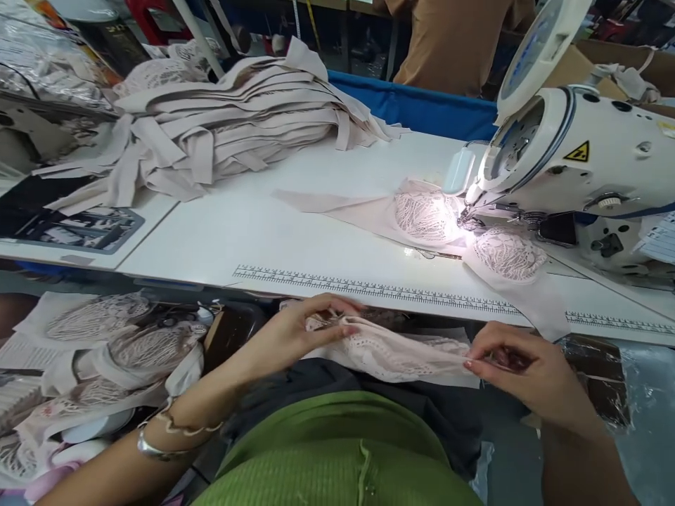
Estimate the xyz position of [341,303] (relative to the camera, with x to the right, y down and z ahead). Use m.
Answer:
(0.007, 0.080, 0.271)

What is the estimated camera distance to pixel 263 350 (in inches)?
8.87

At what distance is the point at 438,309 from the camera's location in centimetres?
29.3

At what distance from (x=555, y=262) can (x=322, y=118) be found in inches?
21.45

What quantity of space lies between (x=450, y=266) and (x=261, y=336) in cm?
27.4

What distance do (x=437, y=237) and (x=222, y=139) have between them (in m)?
0.387

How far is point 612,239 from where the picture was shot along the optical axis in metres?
0.261

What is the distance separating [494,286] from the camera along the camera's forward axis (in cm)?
27.8

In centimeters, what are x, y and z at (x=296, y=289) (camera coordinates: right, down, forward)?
(-5.2, 6.8, 33.0)

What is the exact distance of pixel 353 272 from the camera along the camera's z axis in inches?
13.10

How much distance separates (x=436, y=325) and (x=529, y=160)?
38.2 cm

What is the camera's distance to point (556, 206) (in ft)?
0.725

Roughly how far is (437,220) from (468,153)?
134mm

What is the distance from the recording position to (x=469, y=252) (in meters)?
0.311

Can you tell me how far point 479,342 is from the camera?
0.607 feet

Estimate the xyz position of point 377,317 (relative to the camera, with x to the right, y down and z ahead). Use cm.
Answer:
(7.8, 16.5, 41.7)

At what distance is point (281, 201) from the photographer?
0.399 m

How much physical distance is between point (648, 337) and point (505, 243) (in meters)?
0.305
